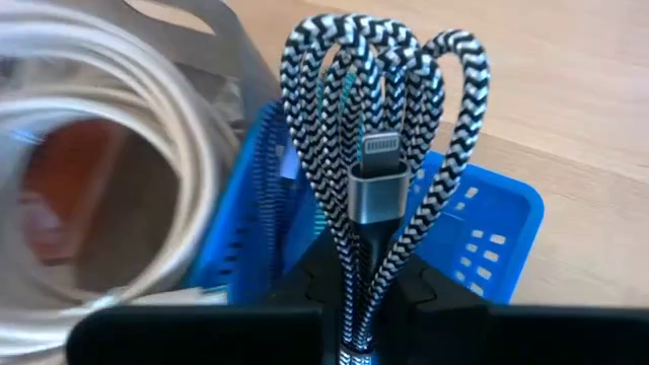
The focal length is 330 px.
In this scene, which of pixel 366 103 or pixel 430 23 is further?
pixel 430 23

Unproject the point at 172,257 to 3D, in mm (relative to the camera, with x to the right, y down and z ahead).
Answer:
(-62, 32, 136)

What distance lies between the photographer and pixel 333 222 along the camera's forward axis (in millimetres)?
76

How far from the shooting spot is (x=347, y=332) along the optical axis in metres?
0.09

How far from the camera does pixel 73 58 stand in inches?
5.31

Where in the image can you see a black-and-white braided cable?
(380,132)

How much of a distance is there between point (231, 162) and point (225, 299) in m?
0.06

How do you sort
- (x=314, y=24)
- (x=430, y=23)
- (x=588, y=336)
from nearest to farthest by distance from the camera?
(x=588, y=336) → (x=314, y=24) → (x=430, y=23)

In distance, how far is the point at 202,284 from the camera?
0.14m

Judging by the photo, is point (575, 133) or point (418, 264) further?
point (575, 133)

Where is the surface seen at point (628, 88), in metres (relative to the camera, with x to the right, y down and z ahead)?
(0.143, -0.043, 0.153)

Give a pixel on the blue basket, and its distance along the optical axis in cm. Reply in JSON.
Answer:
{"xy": [487, 233], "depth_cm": 12.2}

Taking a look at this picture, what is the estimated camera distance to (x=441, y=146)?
171 mm

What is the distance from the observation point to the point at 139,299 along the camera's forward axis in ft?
0.42

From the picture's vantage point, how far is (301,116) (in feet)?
0.23

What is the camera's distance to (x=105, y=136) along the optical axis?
0.760 feet

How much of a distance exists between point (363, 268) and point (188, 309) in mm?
49

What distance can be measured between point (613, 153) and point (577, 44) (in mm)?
57

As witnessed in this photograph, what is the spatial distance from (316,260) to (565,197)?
14.1cm
